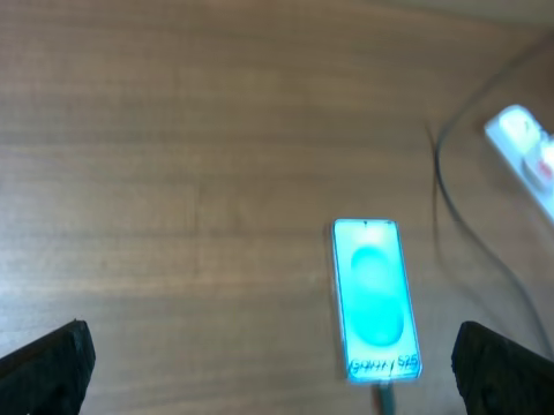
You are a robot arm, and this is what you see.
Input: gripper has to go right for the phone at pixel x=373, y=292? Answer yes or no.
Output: yes
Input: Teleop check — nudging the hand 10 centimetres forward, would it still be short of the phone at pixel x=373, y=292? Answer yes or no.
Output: yes
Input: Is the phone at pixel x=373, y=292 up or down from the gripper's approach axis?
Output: Shift down.
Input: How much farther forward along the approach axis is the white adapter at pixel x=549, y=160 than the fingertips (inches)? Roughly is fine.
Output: About 13 inches.
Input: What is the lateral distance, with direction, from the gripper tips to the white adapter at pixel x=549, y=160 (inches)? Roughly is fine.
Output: Roughly 12 inches right.
